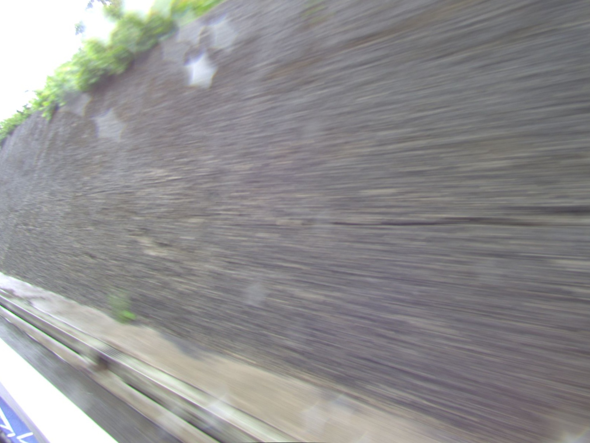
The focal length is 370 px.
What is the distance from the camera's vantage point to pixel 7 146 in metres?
17.4

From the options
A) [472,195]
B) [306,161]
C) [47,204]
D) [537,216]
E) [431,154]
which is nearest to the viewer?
[537,216]

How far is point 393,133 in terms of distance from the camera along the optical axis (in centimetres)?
310

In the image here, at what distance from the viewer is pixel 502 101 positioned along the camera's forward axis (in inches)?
101

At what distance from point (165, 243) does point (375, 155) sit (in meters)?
3.12

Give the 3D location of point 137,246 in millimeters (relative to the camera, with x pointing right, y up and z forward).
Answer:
(-2351, -356, 5442)

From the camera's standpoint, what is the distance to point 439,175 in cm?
277

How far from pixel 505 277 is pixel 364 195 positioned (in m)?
1.21

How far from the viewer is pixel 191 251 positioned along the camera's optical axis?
15.0 ft

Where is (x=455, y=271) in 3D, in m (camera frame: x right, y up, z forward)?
(1.08, -0.32, 2.50)

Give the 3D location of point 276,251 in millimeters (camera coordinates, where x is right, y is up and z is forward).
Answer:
(-185, -286, 3596)

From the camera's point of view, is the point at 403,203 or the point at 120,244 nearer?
the point at 403,203

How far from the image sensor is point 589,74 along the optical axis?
2273mm

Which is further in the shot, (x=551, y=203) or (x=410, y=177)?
(x=410, y=177)

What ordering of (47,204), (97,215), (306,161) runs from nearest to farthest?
(306,161) < (97,215) < (47,204)

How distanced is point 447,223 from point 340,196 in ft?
3.09

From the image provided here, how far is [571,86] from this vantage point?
2296 mm

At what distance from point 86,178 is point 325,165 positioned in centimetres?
652

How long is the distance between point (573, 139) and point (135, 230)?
213 inches

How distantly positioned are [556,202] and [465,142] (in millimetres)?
722

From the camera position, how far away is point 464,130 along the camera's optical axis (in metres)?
2.69

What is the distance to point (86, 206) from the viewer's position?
297 inches

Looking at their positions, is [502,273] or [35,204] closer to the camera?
[502,273]
